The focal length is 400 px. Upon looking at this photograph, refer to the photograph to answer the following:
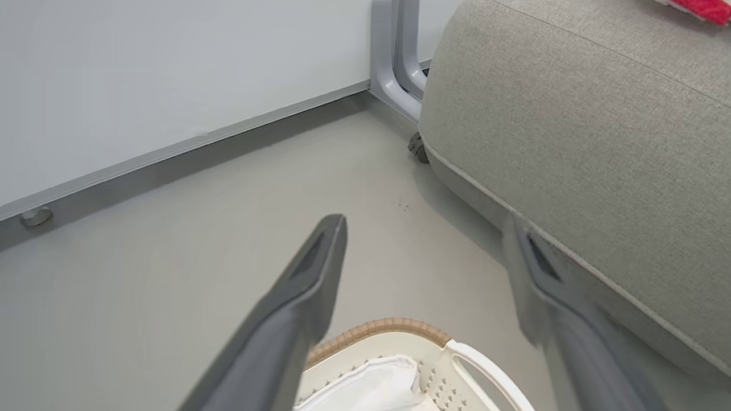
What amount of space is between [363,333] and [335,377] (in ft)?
0.182

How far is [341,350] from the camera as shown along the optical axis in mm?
328

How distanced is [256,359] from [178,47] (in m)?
0.560

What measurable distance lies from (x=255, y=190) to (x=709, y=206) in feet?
1.931

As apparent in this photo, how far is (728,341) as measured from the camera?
328 mm

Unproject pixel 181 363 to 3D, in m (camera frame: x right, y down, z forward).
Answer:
(-0.205, 0.177, 0.461)

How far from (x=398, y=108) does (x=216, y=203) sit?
1.153ft

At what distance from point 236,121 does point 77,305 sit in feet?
1.067

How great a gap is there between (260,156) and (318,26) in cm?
23.9

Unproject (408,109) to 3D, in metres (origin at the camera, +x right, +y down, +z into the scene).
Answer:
(0.082, -0.178, 0.717)

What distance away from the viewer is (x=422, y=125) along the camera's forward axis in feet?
1.856

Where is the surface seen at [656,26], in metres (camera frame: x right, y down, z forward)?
(0.279, -0.173, 0.338)

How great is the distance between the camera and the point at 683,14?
0.340 metres

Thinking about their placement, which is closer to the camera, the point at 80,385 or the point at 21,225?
the point at 80,385

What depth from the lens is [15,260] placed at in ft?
1.799

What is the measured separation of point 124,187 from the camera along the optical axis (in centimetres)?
64.5

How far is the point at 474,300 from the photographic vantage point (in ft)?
1.707

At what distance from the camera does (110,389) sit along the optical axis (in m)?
0.440

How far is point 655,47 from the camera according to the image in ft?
1.070

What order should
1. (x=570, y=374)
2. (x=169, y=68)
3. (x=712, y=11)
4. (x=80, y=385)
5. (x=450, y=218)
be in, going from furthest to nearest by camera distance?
1. (x=450, y=218)
2. (x=169, y=68)
3. (x=80, y=385)
4. (x=712, y=11)
5. (x=570, y=374)

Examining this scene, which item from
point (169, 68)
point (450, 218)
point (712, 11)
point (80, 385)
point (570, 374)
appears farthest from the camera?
point (450, 218)

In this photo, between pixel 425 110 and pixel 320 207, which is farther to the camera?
pixel 320 207

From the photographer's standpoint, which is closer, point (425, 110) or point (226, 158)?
point (425, 110)
